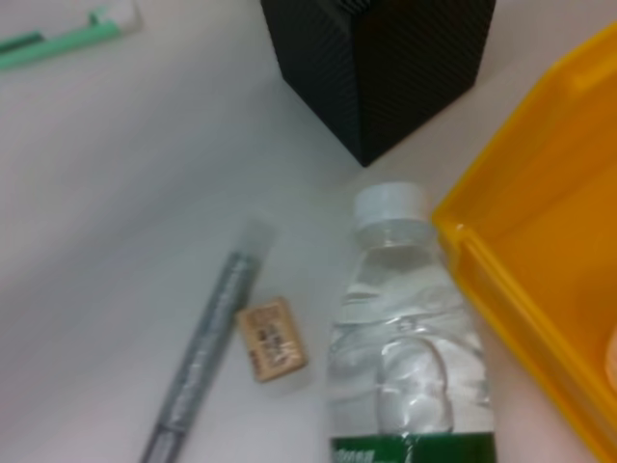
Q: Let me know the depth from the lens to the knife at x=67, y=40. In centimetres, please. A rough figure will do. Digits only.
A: 33
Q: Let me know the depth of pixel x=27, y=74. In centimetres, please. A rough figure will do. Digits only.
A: 33
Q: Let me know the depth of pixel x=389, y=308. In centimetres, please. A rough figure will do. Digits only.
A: 21
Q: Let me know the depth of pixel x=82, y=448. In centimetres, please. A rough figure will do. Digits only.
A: 26
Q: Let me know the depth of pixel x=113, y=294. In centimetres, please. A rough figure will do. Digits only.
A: 28
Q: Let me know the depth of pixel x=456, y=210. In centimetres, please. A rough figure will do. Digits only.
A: 20
